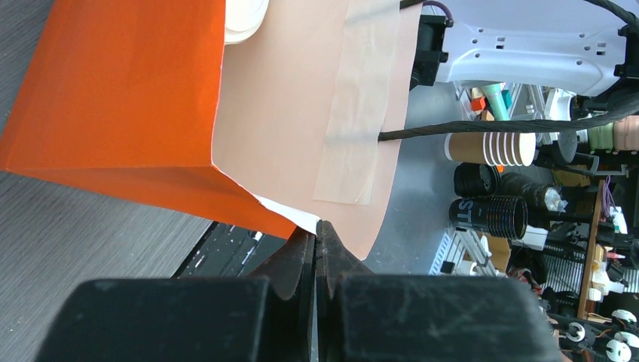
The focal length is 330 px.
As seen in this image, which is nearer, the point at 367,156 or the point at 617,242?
the point at 367,156

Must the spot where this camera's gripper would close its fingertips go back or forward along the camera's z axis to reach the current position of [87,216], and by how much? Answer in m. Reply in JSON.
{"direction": "forward", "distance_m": 0.142}

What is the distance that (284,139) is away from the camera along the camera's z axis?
24.0 centimetres

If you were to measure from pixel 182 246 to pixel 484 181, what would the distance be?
647 millimetres

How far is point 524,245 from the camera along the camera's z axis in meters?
3.541

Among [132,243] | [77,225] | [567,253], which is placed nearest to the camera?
[77,225]

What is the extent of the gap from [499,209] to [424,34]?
1.416 ft

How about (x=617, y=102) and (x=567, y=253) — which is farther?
(x=567, y=253)

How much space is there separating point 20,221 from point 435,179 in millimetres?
674

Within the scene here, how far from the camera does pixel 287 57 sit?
25.9 centimetres

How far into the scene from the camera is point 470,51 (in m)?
0.403

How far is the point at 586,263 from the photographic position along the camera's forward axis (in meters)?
2.377

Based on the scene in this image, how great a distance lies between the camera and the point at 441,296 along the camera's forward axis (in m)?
0.033

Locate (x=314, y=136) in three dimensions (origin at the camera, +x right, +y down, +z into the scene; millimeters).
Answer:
(-3, -34, 235)

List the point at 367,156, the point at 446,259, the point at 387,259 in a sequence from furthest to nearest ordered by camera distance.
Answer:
the point at 446,259
the point at 387,259
the point at 367,156

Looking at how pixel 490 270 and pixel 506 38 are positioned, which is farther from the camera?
pixel 490 270

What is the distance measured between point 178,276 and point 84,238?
98 millimetres

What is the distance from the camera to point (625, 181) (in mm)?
3568

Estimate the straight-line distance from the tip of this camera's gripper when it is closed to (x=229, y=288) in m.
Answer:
0.117

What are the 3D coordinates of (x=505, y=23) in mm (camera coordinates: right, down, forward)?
(248, -213, 429)

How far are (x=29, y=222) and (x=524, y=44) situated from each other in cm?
53.6

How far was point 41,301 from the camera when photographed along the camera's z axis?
0.890ft

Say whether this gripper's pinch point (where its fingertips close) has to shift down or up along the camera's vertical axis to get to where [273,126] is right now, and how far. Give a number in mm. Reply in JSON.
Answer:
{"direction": "up", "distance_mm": 61}

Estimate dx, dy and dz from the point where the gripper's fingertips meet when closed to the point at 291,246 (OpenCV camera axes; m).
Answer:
(-0.006, 0.002, -0.047)

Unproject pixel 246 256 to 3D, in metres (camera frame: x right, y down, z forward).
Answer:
(-0.090, 0.090, 0.403)

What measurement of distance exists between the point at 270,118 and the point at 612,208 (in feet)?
11.098

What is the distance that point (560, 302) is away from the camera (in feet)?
9.914
